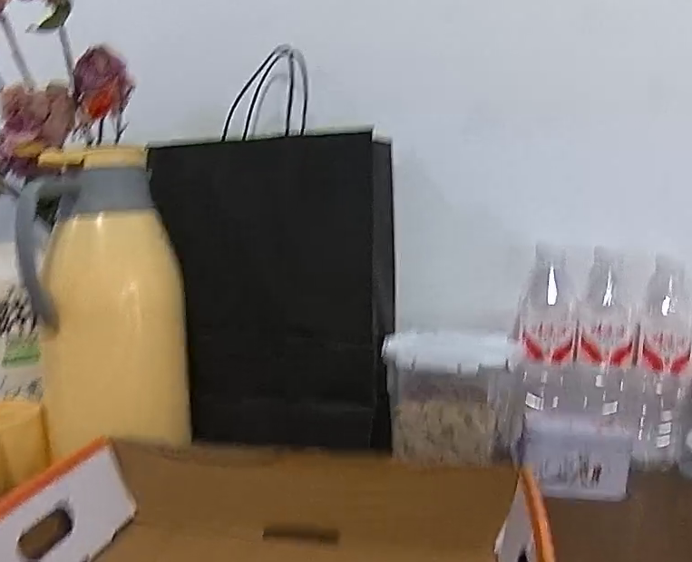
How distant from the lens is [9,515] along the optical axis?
0.365 meters

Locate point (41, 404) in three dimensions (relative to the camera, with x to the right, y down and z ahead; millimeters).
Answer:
(-286, 106, 582)

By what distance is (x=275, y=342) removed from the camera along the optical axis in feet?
2.164

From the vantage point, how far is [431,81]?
0.715 metres

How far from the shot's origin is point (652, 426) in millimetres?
640

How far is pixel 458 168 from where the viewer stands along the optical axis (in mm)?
716

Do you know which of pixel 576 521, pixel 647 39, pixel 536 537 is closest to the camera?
pixel 536 537

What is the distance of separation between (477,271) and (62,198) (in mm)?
424

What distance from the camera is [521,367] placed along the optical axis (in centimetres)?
63.9

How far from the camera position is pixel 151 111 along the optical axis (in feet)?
2.600

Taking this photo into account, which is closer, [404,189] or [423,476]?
[423,476]

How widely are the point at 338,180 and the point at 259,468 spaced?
0.917ft

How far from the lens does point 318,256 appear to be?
2.105 feet

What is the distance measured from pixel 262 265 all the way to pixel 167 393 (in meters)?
0.158

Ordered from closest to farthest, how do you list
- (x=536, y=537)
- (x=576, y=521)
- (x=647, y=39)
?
1. (x=536, y=537)
2. (x=576, y=521)
3. (x=647, y=39)

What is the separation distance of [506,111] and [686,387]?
0.340m

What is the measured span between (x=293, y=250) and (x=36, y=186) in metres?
0.248

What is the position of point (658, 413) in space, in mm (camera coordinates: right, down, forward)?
(324, 120, 636)

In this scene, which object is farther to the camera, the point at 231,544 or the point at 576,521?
the point at 576,521

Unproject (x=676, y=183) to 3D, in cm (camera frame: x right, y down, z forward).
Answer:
(34.8, -12.3, 66.2)

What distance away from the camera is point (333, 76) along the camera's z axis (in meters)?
0.740

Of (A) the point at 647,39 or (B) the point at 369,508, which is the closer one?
(B) the point at 369,508

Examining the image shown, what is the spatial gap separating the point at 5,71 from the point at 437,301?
2.173 ft
